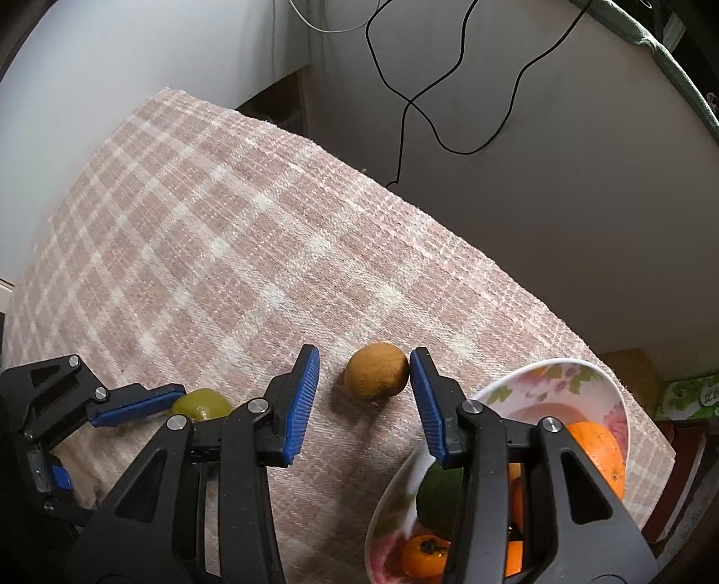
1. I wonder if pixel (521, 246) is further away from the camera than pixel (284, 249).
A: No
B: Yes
B
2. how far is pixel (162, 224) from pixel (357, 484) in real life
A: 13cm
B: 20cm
B
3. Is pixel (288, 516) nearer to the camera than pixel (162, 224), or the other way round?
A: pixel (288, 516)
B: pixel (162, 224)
A
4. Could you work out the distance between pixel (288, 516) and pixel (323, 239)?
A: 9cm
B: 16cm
B
